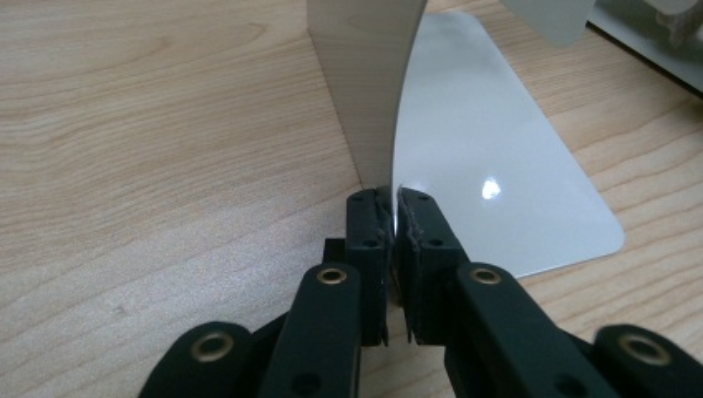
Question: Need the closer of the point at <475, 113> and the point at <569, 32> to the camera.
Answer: point at <475, 113>

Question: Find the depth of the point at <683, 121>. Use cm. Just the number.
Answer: 16.0

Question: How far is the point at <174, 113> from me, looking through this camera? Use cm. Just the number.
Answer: 13.5

